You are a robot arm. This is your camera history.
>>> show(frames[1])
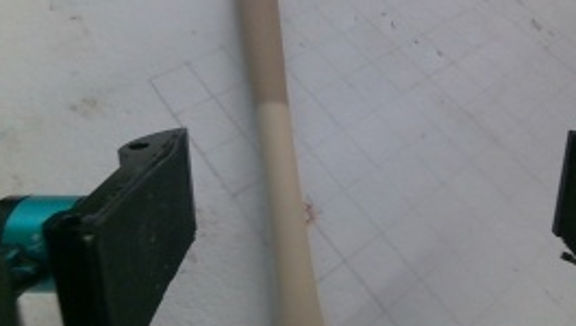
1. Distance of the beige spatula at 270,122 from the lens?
210mm
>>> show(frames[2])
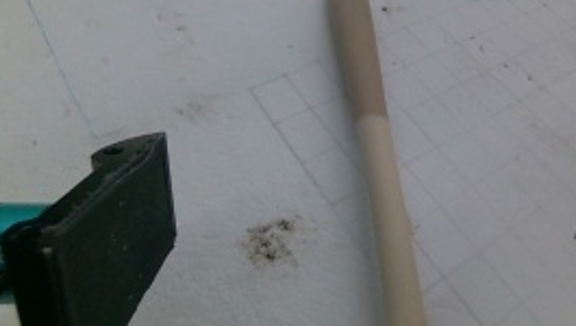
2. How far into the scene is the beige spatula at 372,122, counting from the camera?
212mm
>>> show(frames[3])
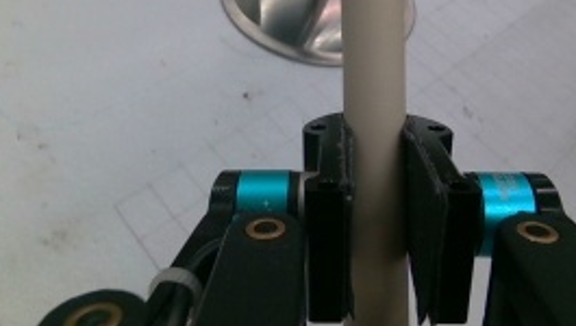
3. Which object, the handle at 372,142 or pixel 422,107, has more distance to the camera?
pixel 422,107
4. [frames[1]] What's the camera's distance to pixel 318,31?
248mm
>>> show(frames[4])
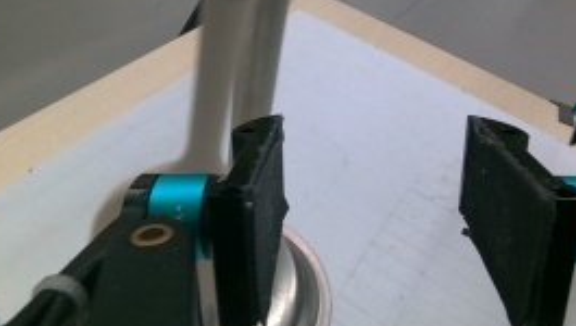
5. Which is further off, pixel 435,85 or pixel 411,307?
pixel 435,85
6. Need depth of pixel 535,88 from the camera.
1726mm
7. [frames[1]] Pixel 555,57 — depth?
255mm
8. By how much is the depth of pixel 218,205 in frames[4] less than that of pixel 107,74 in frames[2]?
150mm
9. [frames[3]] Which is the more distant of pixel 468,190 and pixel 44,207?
pixel 44,207
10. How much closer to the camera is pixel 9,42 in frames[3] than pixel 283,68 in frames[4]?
249mm
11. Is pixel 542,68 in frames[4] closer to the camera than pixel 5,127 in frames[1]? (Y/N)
N
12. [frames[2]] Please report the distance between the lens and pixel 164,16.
252mm
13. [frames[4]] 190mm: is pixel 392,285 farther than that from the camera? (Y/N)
Y
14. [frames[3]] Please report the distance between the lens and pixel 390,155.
96mm
